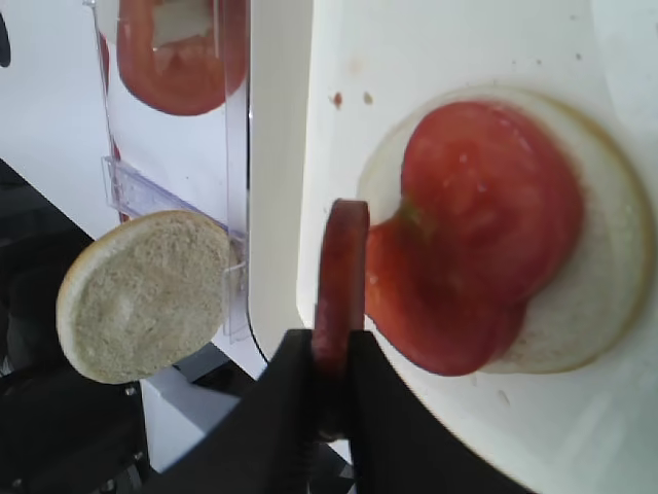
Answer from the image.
For this image, determine the depth of point [88, 162]. No need to be exact. 39 cm
Point [186, 257] further away than the thick reddish-brown meat patty seen at [340, 283]? (Y/N) Y
What distance is point [574, 350] from the camera at? No need to be exact. 15 cm
